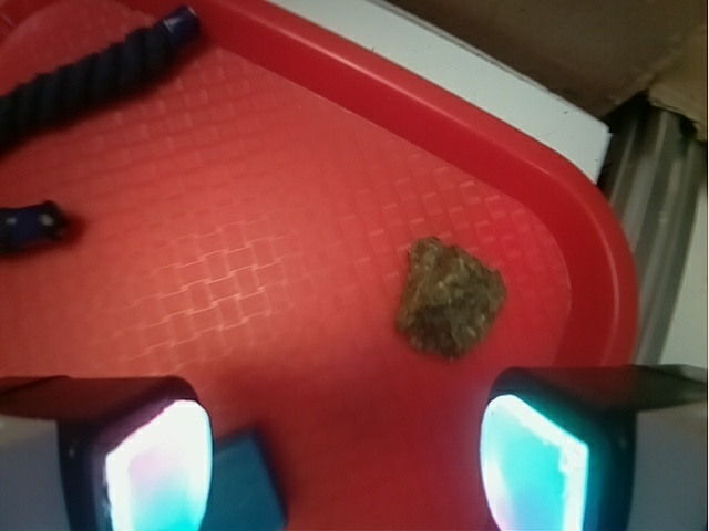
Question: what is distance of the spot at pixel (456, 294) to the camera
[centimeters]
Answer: I'd estimate 10.7cm.

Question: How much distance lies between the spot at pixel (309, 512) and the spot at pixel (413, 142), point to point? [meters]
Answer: 0.137m or so.

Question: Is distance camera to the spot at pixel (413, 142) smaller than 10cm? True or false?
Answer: False

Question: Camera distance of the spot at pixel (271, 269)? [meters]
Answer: 0.127m.

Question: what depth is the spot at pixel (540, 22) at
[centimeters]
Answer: It's 13.8cm away.

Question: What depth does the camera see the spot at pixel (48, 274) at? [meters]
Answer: Maybe 0.119m.

